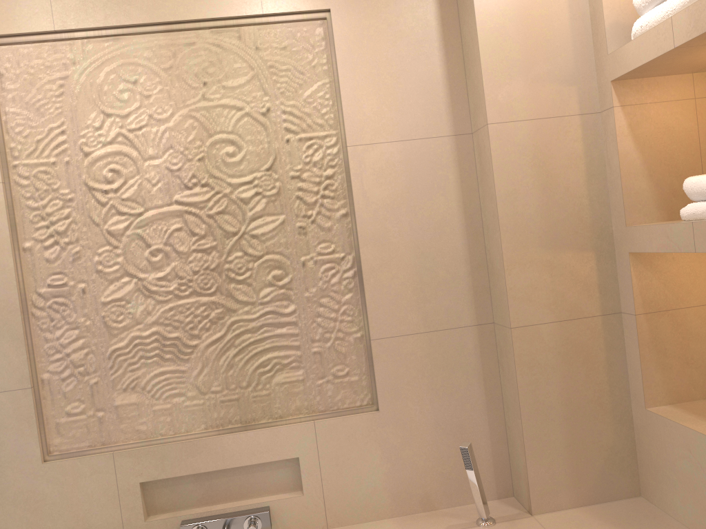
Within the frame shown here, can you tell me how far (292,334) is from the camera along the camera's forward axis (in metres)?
2.01

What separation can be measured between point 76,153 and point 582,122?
1595 mm

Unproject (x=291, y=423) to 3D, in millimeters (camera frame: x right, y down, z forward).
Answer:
(-200, 523, 2005)

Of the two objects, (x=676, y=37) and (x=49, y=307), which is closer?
(x=676, y=37)

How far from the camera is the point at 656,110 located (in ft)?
6.14

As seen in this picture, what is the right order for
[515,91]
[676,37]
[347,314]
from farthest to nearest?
1. [347,314]
2. [515,91]
3. [676,37]

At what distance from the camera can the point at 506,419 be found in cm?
206

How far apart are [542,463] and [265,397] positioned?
2.99 ft

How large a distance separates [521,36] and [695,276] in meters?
0.92

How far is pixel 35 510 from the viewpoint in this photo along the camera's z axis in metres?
1.90

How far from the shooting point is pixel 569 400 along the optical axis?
1.94m

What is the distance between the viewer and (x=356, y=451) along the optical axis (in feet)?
6.62

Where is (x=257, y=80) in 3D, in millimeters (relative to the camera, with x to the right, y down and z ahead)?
(-309, -598, 1981)

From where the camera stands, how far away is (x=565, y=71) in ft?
6.29

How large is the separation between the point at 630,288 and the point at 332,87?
114 cm

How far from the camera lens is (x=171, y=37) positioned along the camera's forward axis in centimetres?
195

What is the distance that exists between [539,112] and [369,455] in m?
1.23

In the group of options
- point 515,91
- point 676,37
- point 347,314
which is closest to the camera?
point 676,37

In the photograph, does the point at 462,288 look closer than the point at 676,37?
No

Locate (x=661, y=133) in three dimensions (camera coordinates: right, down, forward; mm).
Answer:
(947, -401, 1876)

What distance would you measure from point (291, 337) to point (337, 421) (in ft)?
1.03

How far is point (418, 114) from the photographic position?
6.62 feet

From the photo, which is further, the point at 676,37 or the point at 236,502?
the point at 236,502
